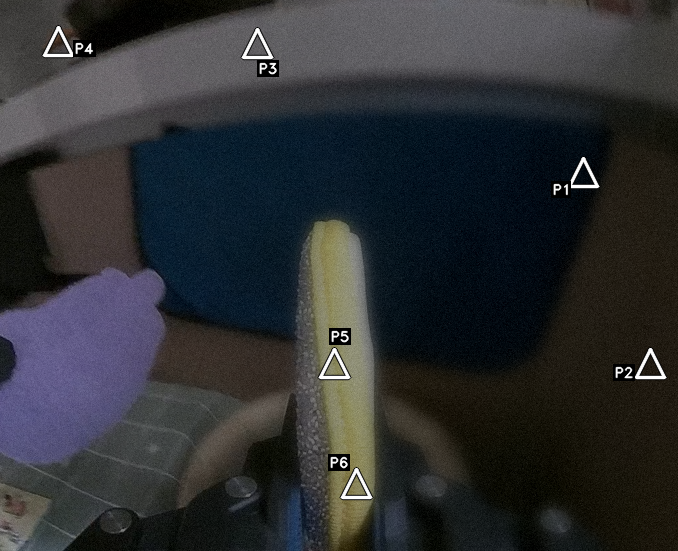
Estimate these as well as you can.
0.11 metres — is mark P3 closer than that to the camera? No.
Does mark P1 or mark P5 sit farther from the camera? Mark P1.
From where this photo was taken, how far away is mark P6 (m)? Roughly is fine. 0.08 metres.
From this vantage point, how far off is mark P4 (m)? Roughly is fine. 0.61 metres.
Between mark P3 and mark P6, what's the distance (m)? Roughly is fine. 0.26 metres.
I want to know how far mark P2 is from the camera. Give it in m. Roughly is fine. 0.22 metres.
